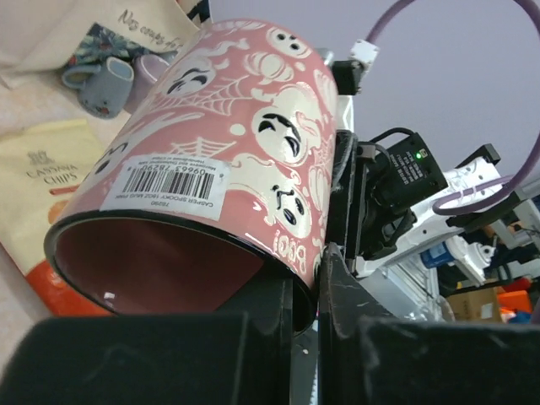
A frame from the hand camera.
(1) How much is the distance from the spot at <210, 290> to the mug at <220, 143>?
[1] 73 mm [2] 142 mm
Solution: 1
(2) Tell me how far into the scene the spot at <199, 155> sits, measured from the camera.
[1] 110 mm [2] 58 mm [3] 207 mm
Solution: 1
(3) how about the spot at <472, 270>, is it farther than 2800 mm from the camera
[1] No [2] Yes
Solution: 1
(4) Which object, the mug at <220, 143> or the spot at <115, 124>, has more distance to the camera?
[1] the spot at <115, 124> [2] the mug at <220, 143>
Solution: 1
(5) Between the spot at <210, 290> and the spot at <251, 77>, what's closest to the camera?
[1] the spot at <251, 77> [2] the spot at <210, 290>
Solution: 1
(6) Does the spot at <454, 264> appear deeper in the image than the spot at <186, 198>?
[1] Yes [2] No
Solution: 1
